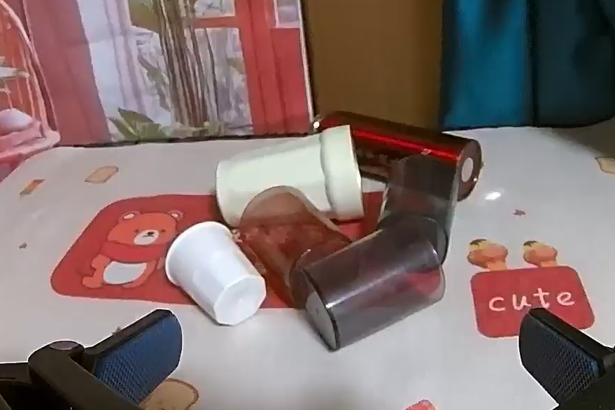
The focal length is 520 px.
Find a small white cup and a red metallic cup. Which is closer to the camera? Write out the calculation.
Small white cup: pixel (205, 261), depth ~ 38.0 cm
Red metallic cup: pixel (380, 140), depth ~ 54.0 cm
Compare the depths: 38.0 < 54.0
Closer: small white cup
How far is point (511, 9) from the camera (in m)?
0.57
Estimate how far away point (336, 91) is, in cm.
85.2
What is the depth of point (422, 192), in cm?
44.7
